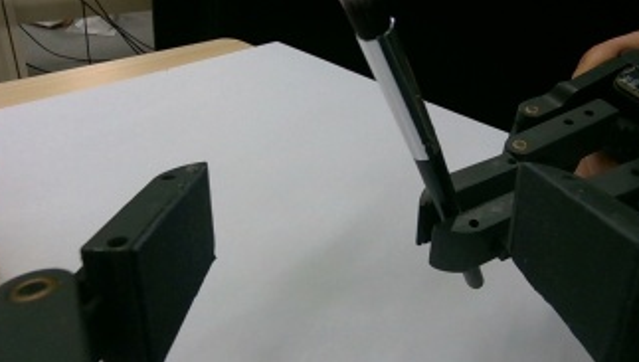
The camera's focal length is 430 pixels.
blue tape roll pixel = Not in view.
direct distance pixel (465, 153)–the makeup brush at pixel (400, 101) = 37.9 cm.
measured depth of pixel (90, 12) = 166.0 cm.
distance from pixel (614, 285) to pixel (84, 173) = 33.8 cm.
